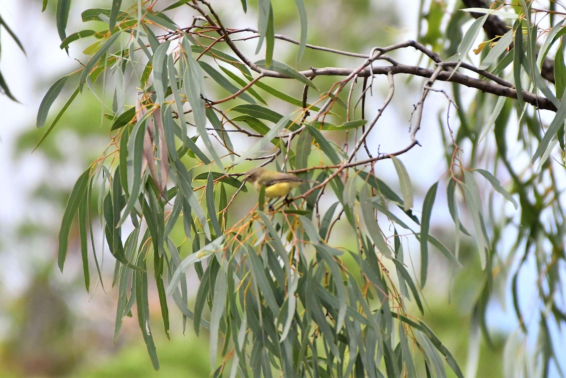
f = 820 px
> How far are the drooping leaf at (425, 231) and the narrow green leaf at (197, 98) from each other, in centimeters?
Somewhere around 33 cm.
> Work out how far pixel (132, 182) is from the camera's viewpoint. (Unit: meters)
Approximately 1.00 m.
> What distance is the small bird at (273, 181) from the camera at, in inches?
It's roughly 41 in from the lens.
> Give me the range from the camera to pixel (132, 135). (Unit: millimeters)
About 999 mm from the camera.
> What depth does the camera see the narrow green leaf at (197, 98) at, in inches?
Around 40 in.
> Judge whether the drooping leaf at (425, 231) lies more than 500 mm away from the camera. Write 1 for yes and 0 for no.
1
